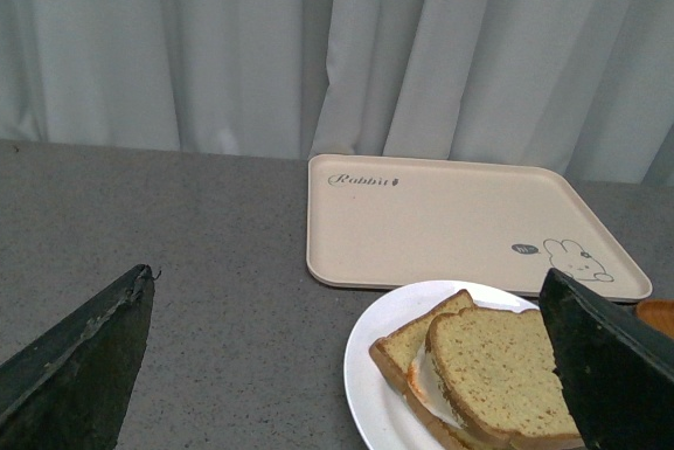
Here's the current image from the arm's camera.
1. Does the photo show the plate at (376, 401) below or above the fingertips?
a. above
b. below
b. below
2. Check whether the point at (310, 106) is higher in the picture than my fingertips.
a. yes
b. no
a. yes
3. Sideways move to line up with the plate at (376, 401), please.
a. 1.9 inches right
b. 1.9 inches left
a. 1.9 inches right
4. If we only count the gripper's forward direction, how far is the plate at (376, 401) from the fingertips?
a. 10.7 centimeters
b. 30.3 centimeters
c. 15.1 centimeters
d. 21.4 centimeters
c. 15.1 centimeters
